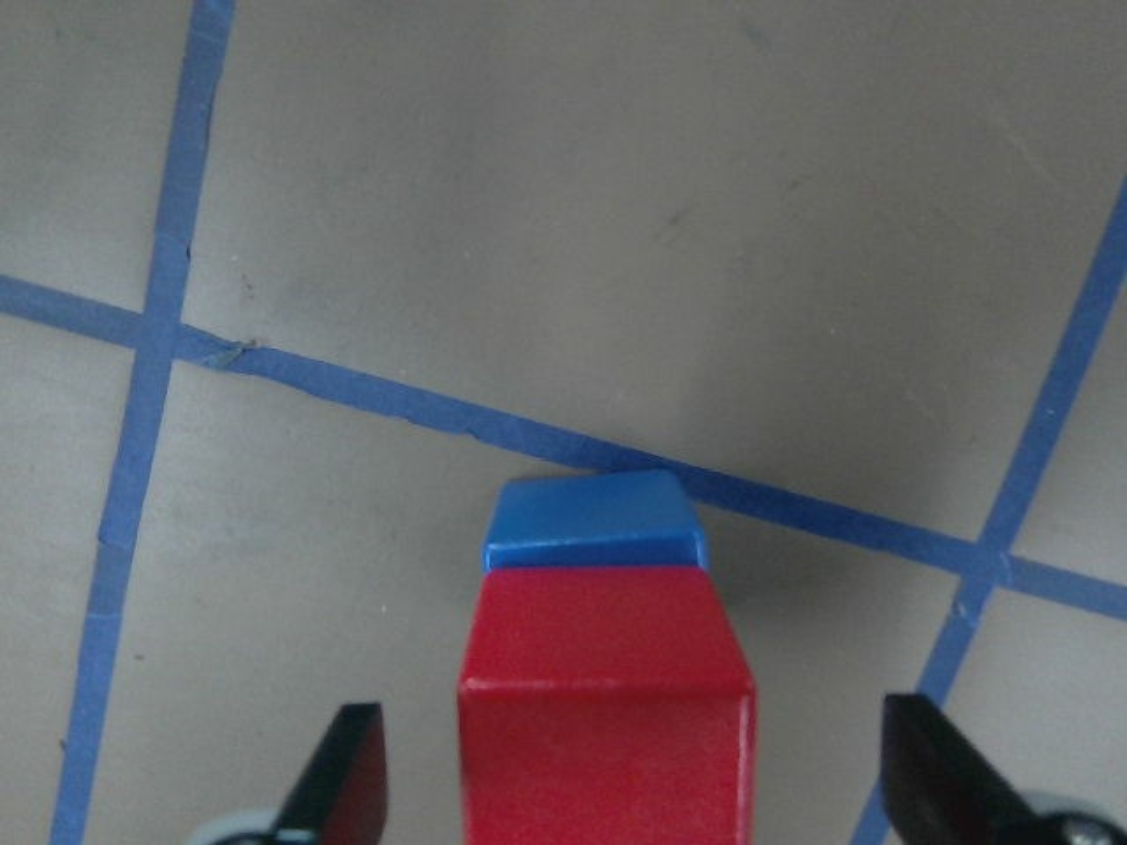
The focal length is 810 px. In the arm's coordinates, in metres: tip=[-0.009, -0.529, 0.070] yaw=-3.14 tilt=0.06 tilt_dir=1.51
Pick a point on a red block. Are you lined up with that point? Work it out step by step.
Red block: pixel (608, 703)
Where the gripper would land: (629, 722)
Offset right in the image ~ -0.005 m
Offset up in the image ~ 0.016 m
Image right, in the arm's axes = (cos(yaw), sin(yaw)) = (cos(-3.14), sin(-3.14)) = (-1.000, -0.002)
Image up, in the arm's axes = (-sin(yaw), cos(yaw)) = (0.002, -1.000)
Move = offset right * image right + offset up * image up = -0.005 * (-1.000, -0.002) + 0.016 * (0.002, -1.000) = (0.005, -0.016) m
Target = tip + move = (-0.009, -0.529) + (0.005, -0.016) = (-0.004, -0.545) m
Length of the move = sqrt(0.005**2 + (-0.016)**2) = 0.017 m
Lined up (within 0.02 m)? 0.017 < 0.02, so yes
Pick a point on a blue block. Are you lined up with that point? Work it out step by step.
Blue block: pixel (594, 525)
Where the gripper would land: (629, 722)
Offset right in the image ~ -0.006 m
Offset up in the image ~ 0.031 m
Image right, in the arm's axes = (cos(yaw), sin(yaw)) = (cos(-3.14), sin(-3.14)) = (-1.000, -0.002)
Image up, in the arm's axes = (-sin(yaw), cos(yaw)) = (0.002, -1.000)
Move = offset right * image right + offset up * image up = -0.006 * (-1.000, -0.002) + 0.031 * (0.002, -1.000) = (0.006, -0.031) m
Target = tip + move = (-0.009, -0.529) + (0.006, -0.031) = (-0.003, -0.560) m
Length of the move = sqrt(0.006**2 + (-0.031)**2) = 0.032 m
Lined up (within 0.02 m)? 0.032 >= 0.02, so no
